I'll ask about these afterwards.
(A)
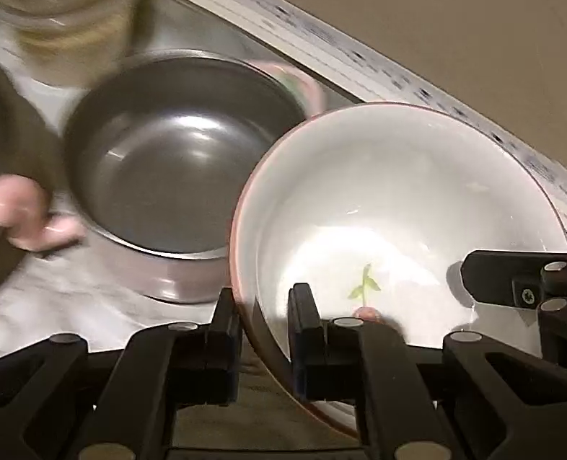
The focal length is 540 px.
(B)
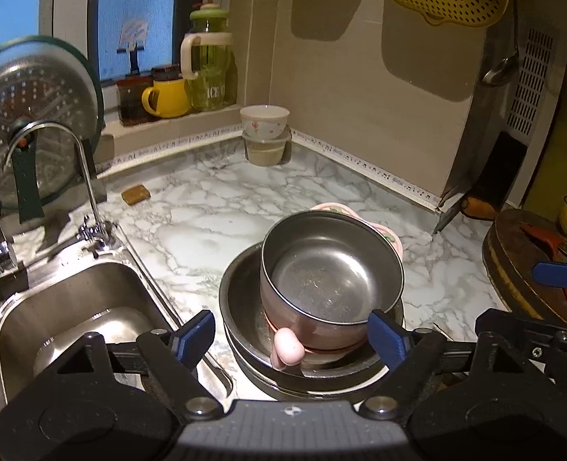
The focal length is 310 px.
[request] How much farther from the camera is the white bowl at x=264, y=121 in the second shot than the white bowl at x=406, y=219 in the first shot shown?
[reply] 0.429 metres
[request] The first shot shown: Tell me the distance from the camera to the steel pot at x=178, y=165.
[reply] about 0.282 metres
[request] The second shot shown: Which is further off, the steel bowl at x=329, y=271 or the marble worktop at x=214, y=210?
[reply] the marble worktop
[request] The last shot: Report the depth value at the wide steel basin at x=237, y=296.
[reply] about 0.312 metres
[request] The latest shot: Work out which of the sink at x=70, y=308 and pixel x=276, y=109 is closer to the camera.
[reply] the sink at x=70, y=308
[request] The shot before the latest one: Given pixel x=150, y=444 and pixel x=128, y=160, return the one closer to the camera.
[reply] pixel x=150, y=444
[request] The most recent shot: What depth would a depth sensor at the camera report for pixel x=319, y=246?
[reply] about 0.305 metres
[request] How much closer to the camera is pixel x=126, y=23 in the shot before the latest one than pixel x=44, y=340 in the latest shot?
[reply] 0.070 metres
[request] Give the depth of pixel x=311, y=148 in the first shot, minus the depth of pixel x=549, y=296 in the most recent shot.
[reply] -0.159 metres
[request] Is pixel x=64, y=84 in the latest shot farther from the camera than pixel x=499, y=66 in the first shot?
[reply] yes
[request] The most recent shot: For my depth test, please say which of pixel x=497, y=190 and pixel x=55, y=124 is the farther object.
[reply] pixel x=497, y=190
